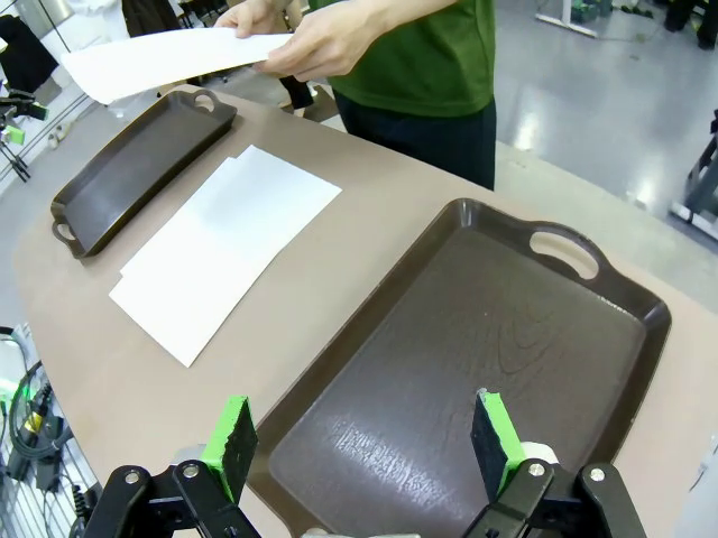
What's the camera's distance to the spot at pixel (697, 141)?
~166.0 centimetres
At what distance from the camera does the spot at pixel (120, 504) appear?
~7.6 centimetres
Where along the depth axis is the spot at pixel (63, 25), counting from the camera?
~254.6 centimetres
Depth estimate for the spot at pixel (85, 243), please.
~60.2 centimetres
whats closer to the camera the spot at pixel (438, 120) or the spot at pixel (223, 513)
the spot at pixel (223, 513)
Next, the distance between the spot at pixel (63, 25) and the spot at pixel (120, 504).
~456.8 centimetres
